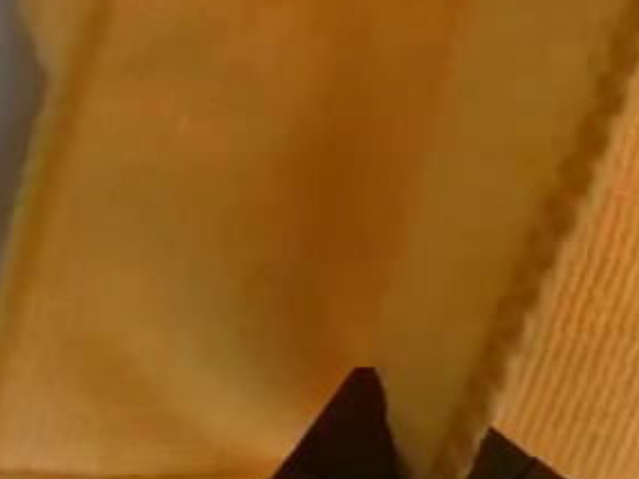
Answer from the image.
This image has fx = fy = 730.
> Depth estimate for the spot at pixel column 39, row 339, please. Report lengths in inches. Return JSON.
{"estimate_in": 4.2}
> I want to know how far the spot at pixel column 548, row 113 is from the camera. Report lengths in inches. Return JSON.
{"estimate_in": 3.1}
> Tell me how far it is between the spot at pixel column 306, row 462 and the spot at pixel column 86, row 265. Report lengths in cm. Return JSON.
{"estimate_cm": 5.1}
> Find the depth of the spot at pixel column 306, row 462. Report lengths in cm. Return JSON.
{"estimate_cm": 7.4}
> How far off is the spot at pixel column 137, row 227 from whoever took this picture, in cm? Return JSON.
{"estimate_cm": 11.0}
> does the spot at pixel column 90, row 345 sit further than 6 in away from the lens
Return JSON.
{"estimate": false}
